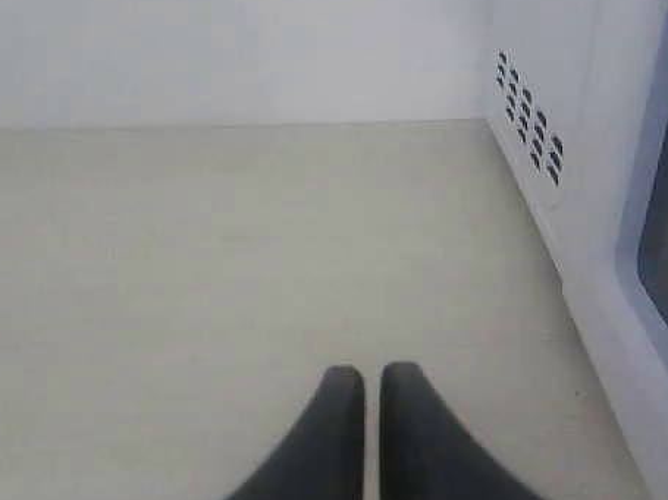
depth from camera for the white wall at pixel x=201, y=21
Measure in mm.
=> About 591mm from the camera.
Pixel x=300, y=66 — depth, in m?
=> About 0.612m.
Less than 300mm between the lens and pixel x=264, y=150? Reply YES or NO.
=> NO
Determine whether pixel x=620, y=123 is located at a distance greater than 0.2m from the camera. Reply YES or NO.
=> YES
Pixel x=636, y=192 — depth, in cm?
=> The depth is 29.9cm.
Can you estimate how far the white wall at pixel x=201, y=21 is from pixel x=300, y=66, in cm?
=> Estimated: 8.6cm.
